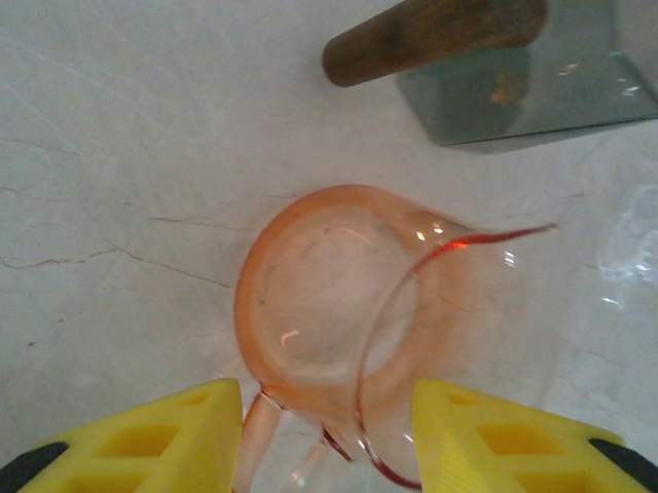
Prompt: Do you need to move left to be aligned with the smoky mug at (x=524, y=92)?
Response: No

Prompt: Can you confirm the jaws are lined up with the orange jug at (x=329, y=298) to within 2 cm?
Response: No

Prompt: Vertically, in the gripper's view, how far is the smoky mug at (x=524, y=92) from the jaws' center line? Tell me briefly.
Response: Just 5.9 cm up.

Prompt: What's the approach distance from the fingertips to the smoky mug at (x=524, y=92)? Tell me briefly.
Response: About 8.7 cm along the axis.

Prompt: What's the forward offset of the orange jug at (x=329, y=298) from the fingertips along the tool axis? Tell me briefly.
Response: Looks like 9.2 cm.

